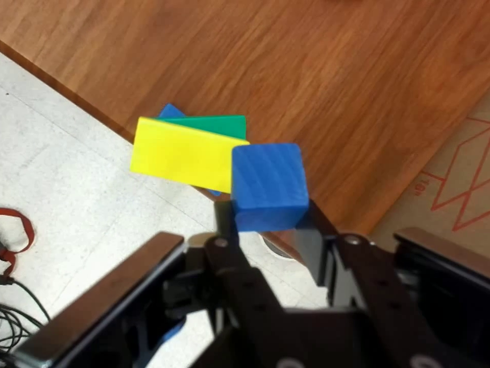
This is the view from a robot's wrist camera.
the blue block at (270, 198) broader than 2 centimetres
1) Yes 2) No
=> 1
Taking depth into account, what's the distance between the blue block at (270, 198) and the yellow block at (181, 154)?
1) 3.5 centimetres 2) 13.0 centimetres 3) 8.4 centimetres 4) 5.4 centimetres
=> 4
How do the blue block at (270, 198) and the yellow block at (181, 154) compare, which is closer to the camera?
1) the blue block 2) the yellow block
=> 1
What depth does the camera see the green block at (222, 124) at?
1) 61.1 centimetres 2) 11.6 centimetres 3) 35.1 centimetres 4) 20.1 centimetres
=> 4
